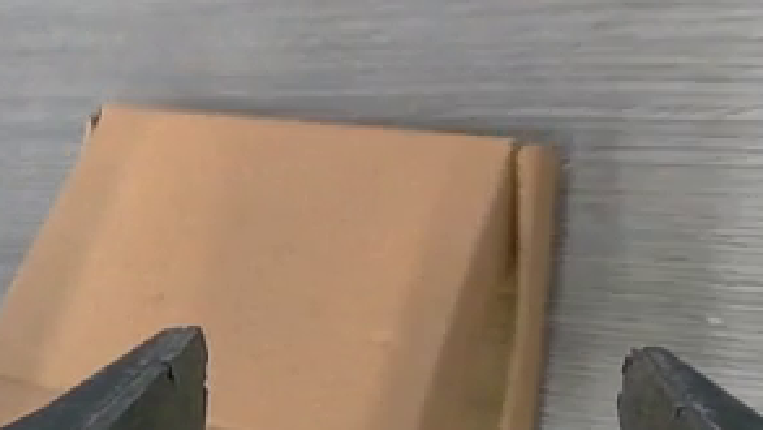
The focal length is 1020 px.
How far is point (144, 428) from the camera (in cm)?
11.9
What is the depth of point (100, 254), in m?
0.26
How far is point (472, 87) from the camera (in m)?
0.27
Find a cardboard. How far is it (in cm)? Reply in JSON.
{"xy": [363, 267], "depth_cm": 23.1}
